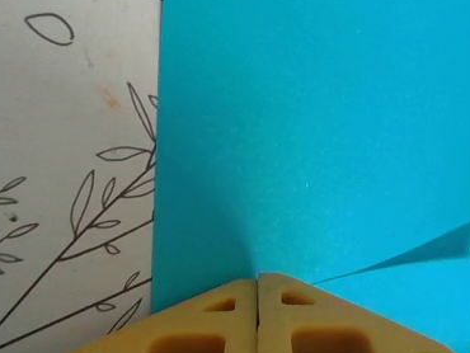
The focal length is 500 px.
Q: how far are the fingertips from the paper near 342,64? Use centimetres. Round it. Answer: 5 centimeters
